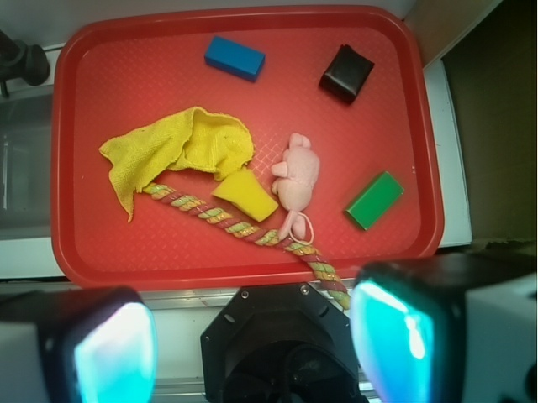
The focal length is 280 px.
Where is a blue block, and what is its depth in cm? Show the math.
Position in the image: (234, 57)
Edges: (208, 48), (260, 68)
Size in the image = √((260 − 208)² + (68 − 48)²) = 56 px
Physical size ≈ 6.1 cm
Depth = focal length × physical size ÷ size in the image = 280 × 6.1 ÷ 56 = 30.5 cm
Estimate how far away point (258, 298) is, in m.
0.28
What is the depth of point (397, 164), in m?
0.30
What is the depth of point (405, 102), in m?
0.30
